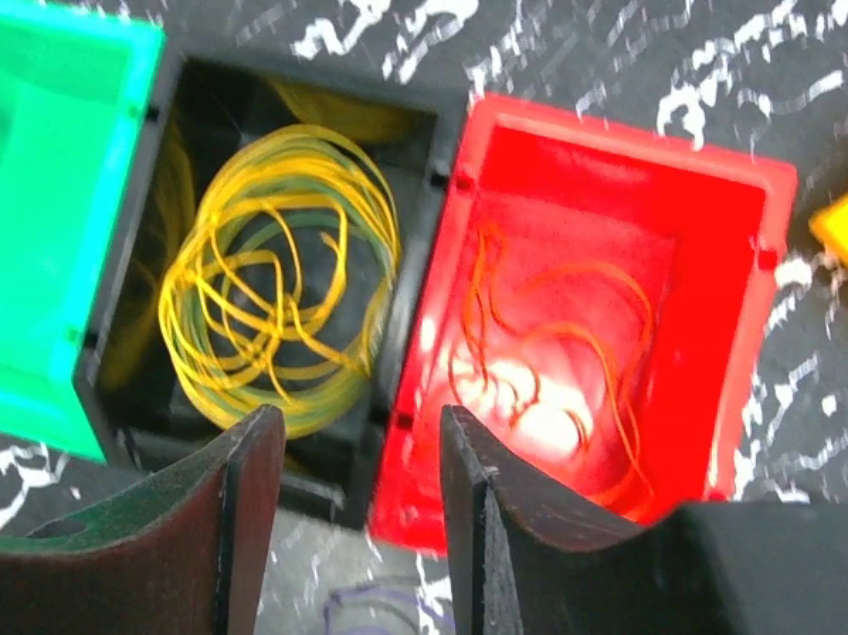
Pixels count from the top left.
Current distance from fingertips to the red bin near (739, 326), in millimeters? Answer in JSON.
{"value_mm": 150}

